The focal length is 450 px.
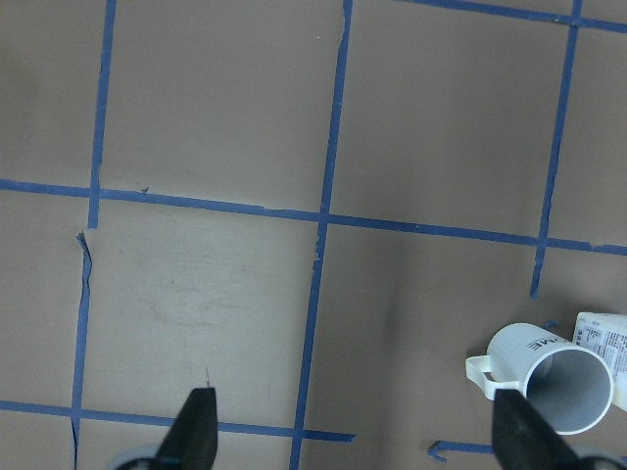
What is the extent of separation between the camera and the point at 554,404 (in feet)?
1.487

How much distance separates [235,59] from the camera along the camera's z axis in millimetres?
468

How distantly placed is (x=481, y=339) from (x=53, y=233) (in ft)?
1.545

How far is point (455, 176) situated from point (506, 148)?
0.205ft

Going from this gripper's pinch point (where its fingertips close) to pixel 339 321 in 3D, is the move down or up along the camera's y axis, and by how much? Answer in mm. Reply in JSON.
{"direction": "down", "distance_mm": 34}

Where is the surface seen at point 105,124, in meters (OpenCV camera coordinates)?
(-0.217, -0.115, 0.467)

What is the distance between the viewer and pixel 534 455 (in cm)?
11.7

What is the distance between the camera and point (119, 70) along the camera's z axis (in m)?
0.464

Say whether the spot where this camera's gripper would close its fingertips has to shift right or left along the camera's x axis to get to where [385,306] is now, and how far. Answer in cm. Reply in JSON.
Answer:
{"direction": "right", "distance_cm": 6.3}

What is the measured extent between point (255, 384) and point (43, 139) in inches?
13.30

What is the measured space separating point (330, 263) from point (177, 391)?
0.214 m

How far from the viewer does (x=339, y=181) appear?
482 millimetres

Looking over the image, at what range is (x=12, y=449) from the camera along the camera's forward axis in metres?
0.486

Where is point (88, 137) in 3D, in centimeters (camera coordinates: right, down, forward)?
(-23.4, -10.2, 46.7)

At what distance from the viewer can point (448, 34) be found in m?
0.475

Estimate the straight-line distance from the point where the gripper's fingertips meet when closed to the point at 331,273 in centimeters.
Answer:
32.8

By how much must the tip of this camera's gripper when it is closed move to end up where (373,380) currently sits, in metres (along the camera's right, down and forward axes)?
(0.051, 0.100, 0.337)

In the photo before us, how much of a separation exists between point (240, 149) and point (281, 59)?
10.2 centimetres

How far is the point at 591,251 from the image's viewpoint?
49.9 centimetres

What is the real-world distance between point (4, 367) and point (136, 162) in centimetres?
26.1

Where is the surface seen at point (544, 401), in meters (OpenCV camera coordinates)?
(0.233, 0.169, 0.464)

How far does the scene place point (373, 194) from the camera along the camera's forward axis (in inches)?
19.05
